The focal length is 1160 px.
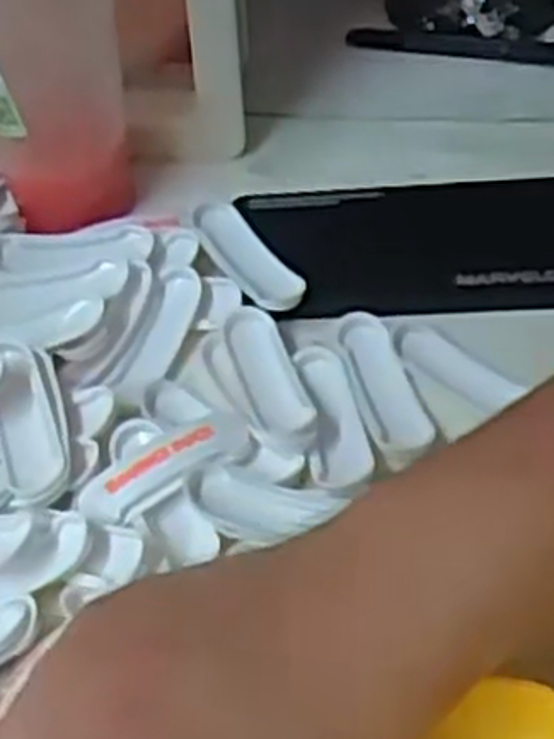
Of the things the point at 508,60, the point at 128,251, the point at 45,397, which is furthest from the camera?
the point at 508,60

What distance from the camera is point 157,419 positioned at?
451 millimetres

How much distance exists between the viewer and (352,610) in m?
0.287

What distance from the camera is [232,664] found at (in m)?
0.274

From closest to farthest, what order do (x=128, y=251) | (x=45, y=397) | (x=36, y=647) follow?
(x=36, y=647), (x=45, y=397), (x=128, y=251)

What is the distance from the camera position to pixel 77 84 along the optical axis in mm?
497

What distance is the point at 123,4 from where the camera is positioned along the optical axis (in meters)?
0.571

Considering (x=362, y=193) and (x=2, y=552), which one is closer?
(x=2, y=552)

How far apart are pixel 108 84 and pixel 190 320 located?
116 mm

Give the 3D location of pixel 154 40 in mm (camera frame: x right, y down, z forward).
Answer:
(-63, -169, 584)

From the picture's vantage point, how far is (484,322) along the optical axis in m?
0.482

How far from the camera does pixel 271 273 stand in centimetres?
48.7

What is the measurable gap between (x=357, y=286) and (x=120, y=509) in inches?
5.66

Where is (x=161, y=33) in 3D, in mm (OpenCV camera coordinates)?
(-59, -172, 581)

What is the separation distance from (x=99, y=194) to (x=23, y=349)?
0.107m

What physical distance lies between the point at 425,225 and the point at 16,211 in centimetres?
19.3

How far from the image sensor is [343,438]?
441 mm

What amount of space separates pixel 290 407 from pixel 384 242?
0.105 m

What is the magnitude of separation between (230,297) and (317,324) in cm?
3.9

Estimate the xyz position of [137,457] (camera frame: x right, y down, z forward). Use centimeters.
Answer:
(-5.2, 3.3, 43.2)

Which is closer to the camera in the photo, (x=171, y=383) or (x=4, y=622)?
(x=4, y=622)

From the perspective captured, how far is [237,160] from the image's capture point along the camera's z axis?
1.886 ft

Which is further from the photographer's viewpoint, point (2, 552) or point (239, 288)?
point (239, 288)
